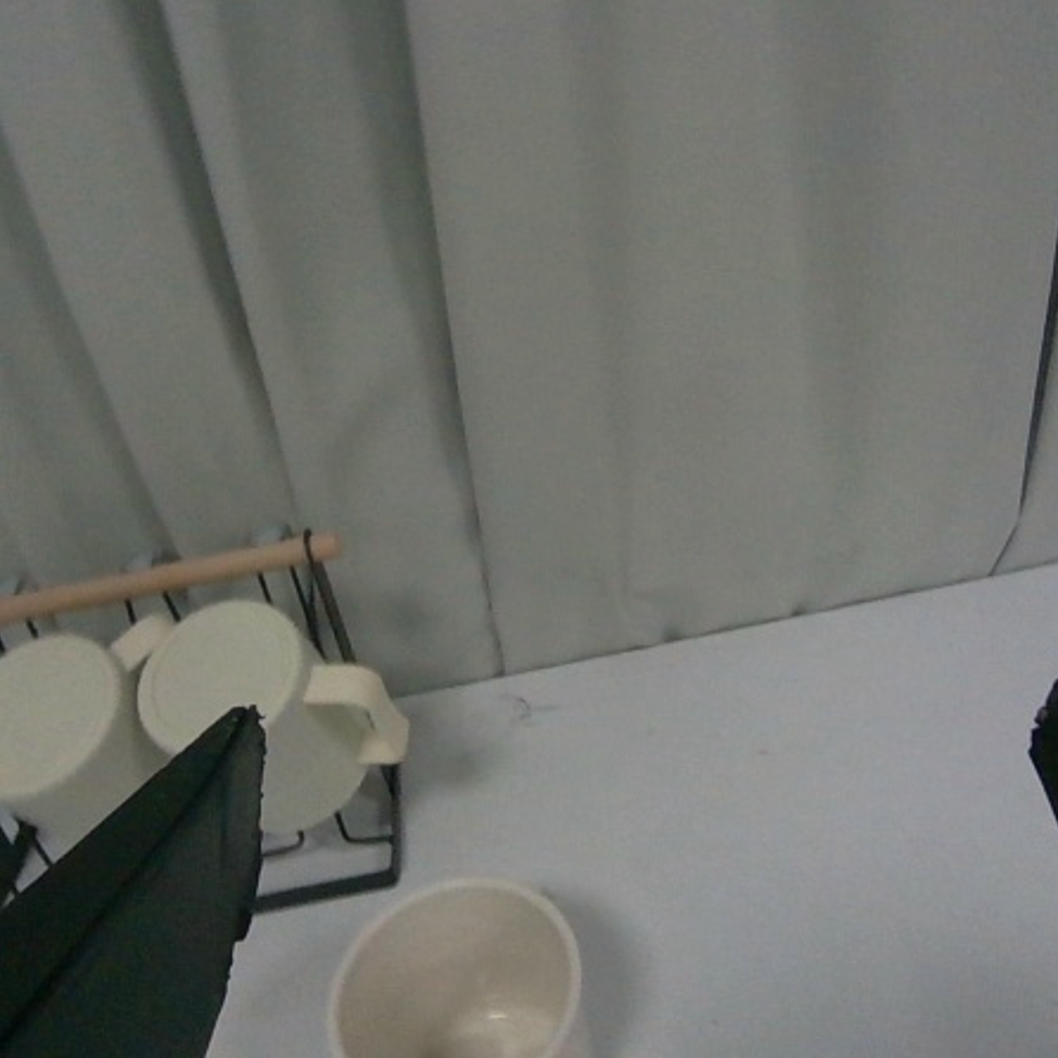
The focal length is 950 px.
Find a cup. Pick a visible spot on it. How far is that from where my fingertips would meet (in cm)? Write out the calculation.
Where the fingertips would meet: at (606, 712), depth ~ 10.0 cm
Cup: at (333, 724), depth ~ 43.5 cm
Ahead = object depth - fingertip depth = 43.5 - 10.0 = 33.5 cm
Right of the fingertips ~ -10.0 cm
Down from the fingertips ~ 8.1 cm
Distance = sqrt(ahead**2 + right**2 + down**2) = sqrt(33.5**2 + (-10.0)**2 + 8.1**2) = 35.9 cm
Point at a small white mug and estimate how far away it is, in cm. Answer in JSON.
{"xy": [48, 743], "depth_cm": 39.4}
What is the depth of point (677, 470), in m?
0.55
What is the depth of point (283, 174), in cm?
42.1
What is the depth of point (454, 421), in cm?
51.1
